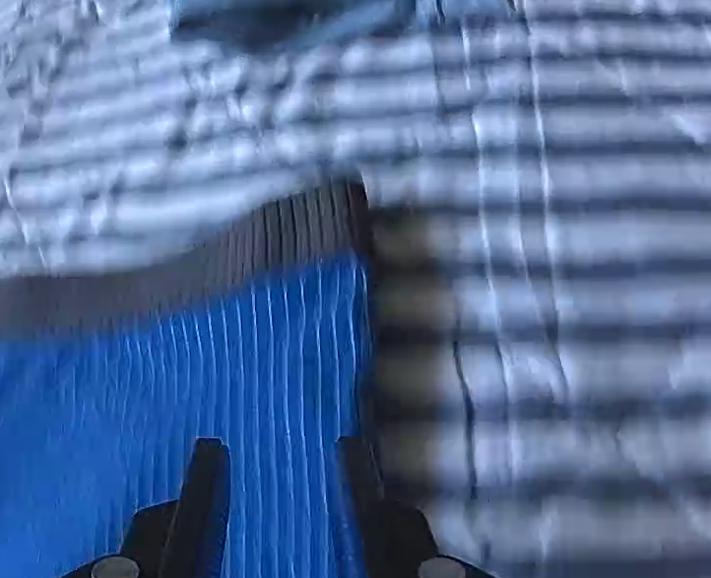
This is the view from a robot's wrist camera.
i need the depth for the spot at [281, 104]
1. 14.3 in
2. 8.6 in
2
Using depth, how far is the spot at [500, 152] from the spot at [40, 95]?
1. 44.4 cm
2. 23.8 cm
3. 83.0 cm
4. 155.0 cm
2
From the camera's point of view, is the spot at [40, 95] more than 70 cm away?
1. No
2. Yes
1
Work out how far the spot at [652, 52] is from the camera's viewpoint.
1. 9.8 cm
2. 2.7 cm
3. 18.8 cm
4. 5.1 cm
3
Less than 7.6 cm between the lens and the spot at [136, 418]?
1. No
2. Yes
1
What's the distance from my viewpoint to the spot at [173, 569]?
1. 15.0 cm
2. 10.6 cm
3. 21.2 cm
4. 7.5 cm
4
